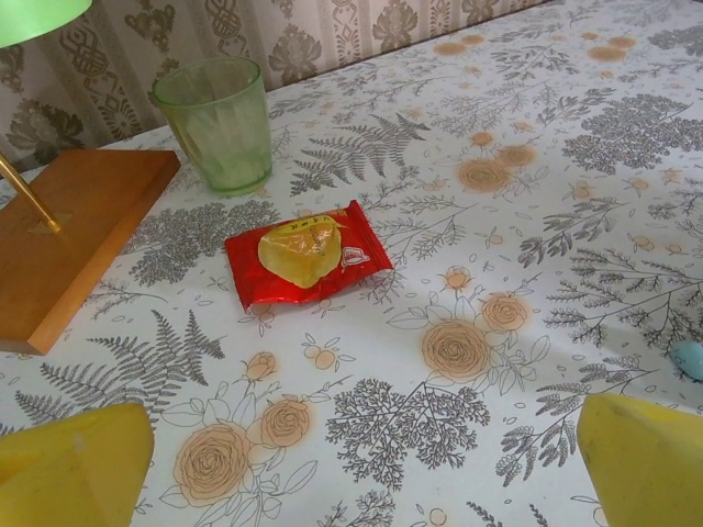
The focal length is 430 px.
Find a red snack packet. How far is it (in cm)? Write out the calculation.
Position in the image: (305, 258)
Endpoints: (234, 280), (377, 238)
Size in pixels = sqrt((377 - 234)^2 + (280 - 238)^2) = 149 px
Actual size: about 10.3 cm
Distance = focal length * actual size / size in pixels = 430 * 10.3 / 149 = 29.7 cm
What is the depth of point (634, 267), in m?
0.283
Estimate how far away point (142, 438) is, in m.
0.088
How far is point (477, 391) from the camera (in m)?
0.236
